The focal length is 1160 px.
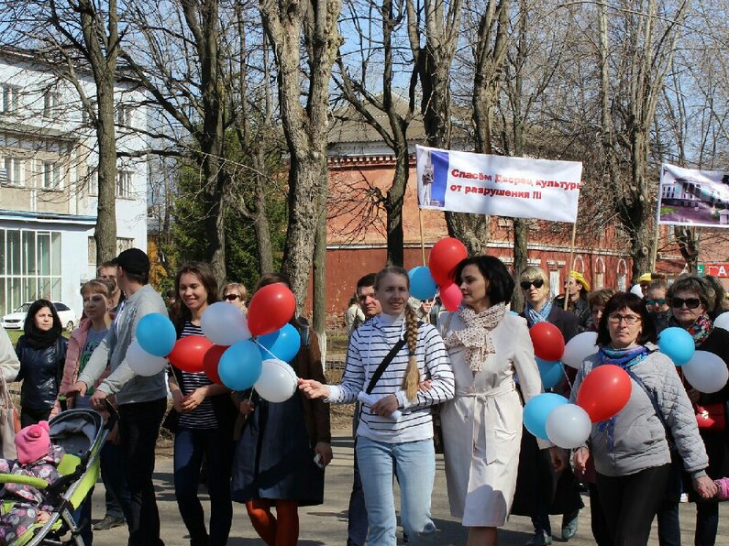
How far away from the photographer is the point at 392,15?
21.8 meters

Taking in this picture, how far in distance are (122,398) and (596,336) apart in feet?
9.23

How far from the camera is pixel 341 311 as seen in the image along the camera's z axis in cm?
4717

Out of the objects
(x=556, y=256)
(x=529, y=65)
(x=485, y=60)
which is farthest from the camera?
(x=556, y=256)

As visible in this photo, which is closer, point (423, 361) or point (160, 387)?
point (423, 361)

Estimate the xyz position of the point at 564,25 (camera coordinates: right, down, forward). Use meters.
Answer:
(4.55, -5.66, 26.93)

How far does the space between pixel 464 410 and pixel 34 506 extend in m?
2.40

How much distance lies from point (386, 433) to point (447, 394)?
1.23 ft

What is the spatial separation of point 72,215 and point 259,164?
3411cm

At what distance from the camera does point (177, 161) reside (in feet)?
86.1

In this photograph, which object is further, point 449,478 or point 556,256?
point 556,256

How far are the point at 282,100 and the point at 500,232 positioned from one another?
126 feet

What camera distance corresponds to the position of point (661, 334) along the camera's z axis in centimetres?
664

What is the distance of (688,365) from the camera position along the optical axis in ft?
22.0

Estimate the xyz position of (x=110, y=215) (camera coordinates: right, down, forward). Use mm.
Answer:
(-3844, -868, 17502)

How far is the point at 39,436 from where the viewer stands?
253 inches

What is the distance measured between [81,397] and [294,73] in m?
6.48

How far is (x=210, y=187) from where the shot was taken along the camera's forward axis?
21782mm

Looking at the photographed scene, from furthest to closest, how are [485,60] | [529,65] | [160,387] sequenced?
[529,65]
[485,60]
[160,387]

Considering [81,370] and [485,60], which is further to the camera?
[485,60]

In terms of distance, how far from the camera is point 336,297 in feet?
155

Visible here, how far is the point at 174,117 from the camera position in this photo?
23294 mm

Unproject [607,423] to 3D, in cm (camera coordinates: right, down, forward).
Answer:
(119, 74, 573)
